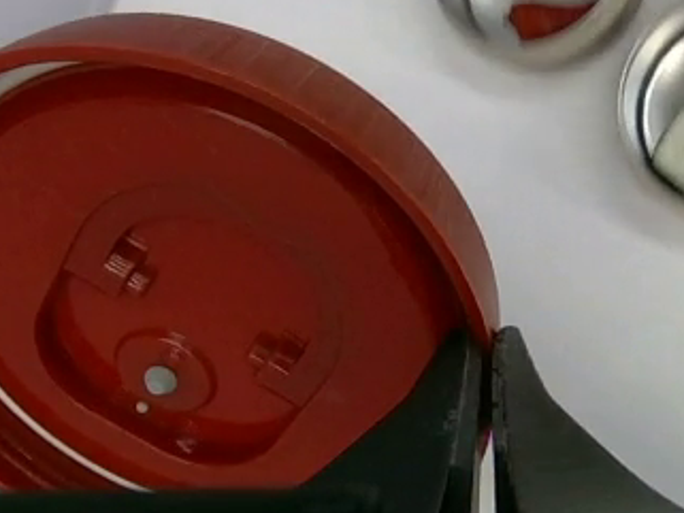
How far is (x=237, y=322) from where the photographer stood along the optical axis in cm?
16.5

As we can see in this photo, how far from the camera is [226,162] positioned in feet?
0.48

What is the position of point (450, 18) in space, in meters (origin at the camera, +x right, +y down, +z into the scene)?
(0.059, -0.128, 0.443)

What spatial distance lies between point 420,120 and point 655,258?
0.532 ft

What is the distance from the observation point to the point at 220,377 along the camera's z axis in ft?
0.57

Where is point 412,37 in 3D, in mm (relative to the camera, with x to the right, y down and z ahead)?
(43, -133, 503)

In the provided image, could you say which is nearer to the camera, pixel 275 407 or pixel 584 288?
pixel 275 407

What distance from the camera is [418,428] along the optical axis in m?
0.10

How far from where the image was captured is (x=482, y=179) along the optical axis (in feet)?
1.58

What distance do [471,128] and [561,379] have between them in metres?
0.15

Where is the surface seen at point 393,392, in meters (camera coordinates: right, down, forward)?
(0.010, 0.026, 0.162)

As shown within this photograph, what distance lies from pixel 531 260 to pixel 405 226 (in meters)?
0.34

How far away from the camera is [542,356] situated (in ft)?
1.52

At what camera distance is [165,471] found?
0.18 metres

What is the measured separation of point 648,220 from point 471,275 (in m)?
0.33

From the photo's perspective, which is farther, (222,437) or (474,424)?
(222,437)

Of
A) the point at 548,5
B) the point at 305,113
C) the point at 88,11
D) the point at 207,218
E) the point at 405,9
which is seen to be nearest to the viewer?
the point at 305,113

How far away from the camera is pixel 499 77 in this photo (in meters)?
0.47

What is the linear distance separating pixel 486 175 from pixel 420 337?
1.113ft

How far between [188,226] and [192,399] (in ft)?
0.13

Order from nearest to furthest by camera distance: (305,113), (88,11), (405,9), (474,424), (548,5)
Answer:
1. (474,424)
2. (305,113)
3. (548,5)
4. (405,9)
5. (88,11)

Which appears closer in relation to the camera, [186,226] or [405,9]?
[186,226]

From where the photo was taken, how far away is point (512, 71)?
1.544 ft
